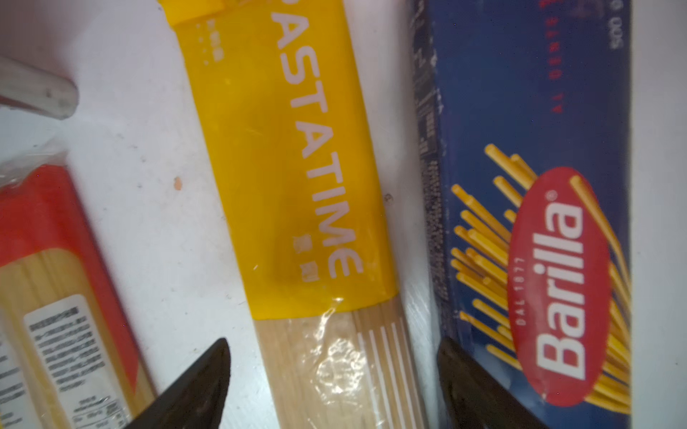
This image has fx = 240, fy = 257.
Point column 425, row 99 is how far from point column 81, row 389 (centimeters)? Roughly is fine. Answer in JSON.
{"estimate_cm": 24}
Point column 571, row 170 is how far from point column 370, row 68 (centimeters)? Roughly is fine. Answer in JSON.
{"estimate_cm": 10}
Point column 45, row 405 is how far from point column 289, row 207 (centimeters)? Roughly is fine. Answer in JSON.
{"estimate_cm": 19}
